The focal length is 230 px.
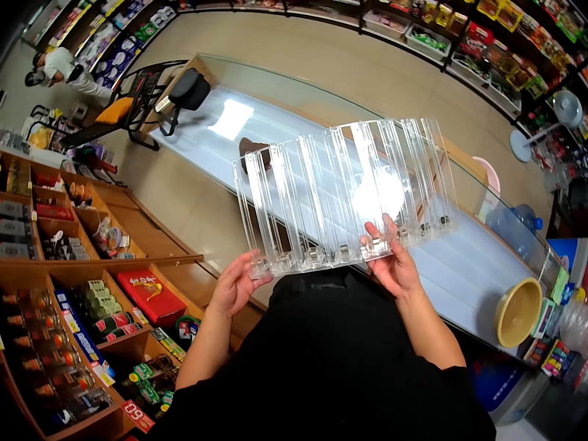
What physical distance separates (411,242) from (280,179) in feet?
1.01

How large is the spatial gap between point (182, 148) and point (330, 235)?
0.74m

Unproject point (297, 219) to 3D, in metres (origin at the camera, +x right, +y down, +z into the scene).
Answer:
(0.008, -0.003, 0.474)

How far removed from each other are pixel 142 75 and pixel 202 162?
5.646ft

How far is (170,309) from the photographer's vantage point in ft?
3.02

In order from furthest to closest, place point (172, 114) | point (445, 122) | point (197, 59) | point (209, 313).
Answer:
1. point (445, 122)
2. point (197, 59)
3. point (172, 114)
4. point (209, 313)

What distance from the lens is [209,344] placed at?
415mm

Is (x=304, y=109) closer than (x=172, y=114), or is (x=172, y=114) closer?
(x=172, y=114)

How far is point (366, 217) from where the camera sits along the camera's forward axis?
44.2 cm

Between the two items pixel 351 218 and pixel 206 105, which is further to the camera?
pixel 206 105

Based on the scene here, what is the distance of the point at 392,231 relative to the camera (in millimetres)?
437

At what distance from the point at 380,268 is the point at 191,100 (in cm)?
81.8

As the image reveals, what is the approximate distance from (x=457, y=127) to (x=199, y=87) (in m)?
1.99

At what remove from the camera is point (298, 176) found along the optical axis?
466 mm

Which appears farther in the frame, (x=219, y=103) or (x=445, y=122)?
(x=445, y=122)

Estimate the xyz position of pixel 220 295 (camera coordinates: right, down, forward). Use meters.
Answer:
(-0.158, 0.161, 0.446)

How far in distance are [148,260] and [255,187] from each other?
103.9cm

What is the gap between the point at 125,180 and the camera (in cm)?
197.8

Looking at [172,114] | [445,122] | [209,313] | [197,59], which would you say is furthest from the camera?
[445,122]

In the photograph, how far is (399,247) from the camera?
1.294 feet

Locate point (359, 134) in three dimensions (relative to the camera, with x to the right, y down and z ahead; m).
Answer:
(0.133, -0.178, 0.429)

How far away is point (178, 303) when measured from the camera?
998 millimetres

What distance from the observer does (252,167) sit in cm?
49.3
